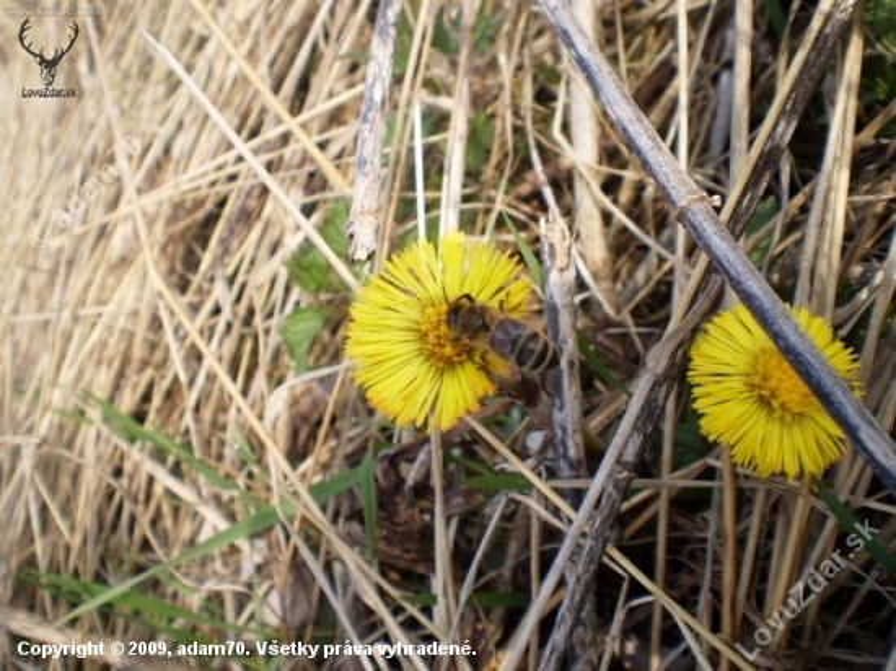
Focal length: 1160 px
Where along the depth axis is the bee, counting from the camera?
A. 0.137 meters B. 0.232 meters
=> A
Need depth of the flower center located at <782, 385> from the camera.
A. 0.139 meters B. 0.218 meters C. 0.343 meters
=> A
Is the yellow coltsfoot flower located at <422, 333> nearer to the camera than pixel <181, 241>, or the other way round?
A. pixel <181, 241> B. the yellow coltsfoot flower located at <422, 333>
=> B
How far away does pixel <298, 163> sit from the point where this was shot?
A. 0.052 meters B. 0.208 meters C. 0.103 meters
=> B
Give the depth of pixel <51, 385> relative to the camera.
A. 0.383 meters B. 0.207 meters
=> B
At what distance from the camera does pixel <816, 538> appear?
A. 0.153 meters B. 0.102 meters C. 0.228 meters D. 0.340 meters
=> A
